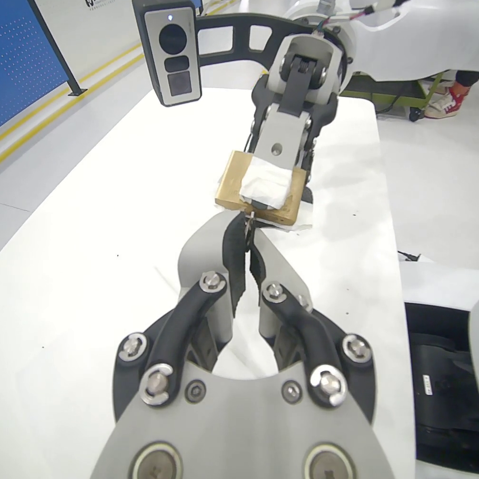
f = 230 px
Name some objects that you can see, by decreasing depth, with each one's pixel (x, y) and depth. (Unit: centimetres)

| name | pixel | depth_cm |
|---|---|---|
| red sneaker | [448, 105] | 152.1 |
| white tissue | [267, 183] | 10.8 |

